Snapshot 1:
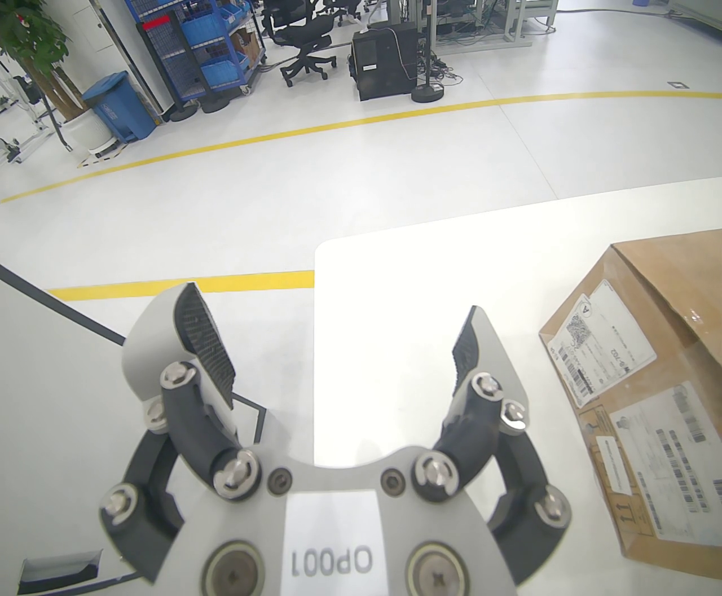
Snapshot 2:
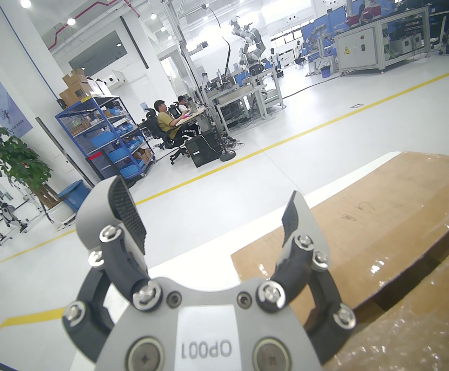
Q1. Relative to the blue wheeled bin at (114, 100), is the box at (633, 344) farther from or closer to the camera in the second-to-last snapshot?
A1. closer

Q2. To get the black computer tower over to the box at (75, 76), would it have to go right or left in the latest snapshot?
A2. left

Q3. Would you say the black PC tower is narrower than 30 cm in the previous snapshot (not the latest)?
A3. no

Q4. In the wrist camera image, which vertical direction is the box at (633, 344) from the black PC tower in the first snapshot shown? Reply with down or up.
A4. down

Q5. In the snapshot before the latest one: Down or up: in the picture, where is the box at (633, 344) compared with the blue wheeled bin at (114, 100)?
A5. down

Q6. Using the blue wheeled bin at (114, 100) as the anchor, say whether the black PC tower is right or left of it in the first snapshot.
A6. right

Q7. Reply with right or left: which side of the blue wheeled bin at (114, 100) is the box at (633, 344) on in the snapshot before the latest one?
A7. right

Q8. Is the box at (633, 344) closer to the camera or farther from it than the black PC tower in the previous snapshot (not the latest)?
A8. closer

